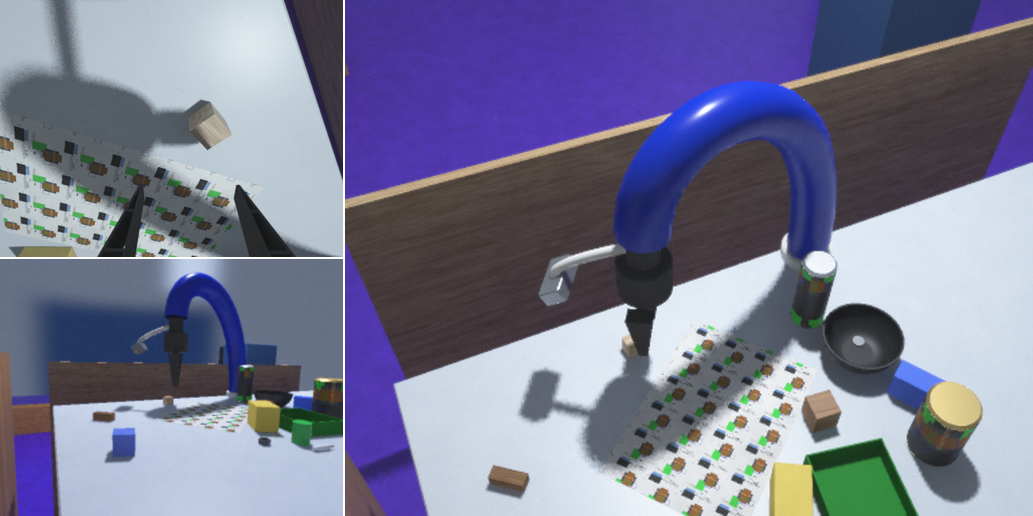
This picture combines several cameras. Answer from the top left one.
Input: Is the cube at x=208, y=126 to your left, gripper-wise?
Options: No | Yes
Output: No
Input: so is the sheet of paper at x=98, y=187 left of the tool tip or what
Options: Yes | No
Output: Yes
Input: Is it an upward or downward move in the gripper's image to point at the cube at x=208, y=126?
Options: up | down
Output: up
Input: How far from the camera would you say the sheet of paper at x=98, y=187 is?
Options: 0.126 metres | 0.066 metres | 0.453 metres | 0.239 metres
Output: 0.239 metres
